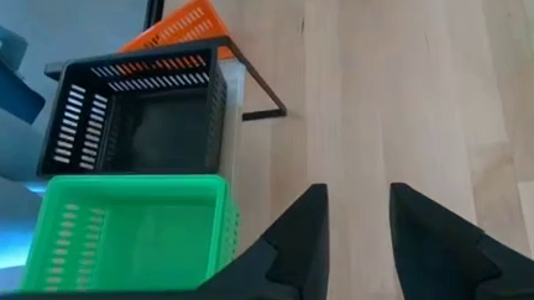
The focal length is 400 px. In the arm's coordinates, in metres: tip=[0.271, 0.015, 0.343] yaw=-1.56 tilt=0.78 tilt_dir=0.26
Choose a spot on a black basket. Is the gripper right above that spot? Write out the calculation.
Black basket: pixel (139, 112)
Spot straight below the gripper: (412, 274)
Gap right in the picture ≈ -0.256 m
Gap up in the picture ≈ 0.152 m
Picture right, in the arm's axes = (cos(yaw), sin(yaw)) = (cos(-1.56), sin(-1.56)) = (0.011, -1.000)
Picture up, in the arm's axes = (-sin(yaw), cos(yaw)) = (1.000, 0.011)
Move = gap right * picture right + gap up * picture up = -0.256 * (0.011, -1.000) + 0.152 * (1.000, 0.011) = (0.149, 0.258) m
New position = tip + move = (0.271, 0.015) + (0.149, 0.258) = (0.420, 0.273) m
Length of the move = sqrt(0.149^2 + 0.258^2) = 0.298 m
Lined up (within 0.02 m)? 0.298 >= 0.02, so no
